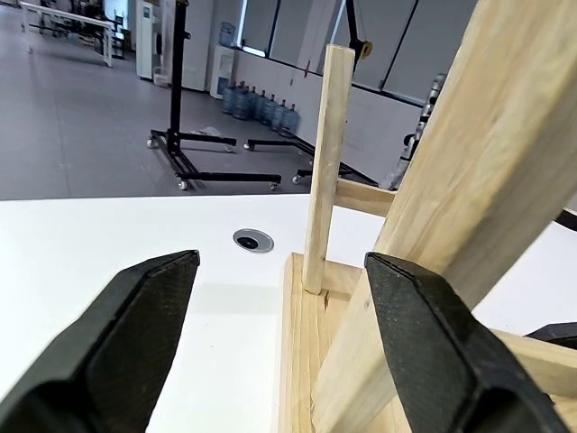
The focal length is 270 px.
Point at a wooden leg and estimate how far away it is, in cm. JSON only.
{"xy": [317, 248], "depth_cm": 25.8}
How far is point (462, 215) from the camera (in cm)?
8.3
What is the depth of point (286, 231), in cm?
42.6
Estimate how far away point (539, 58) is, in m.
0.071
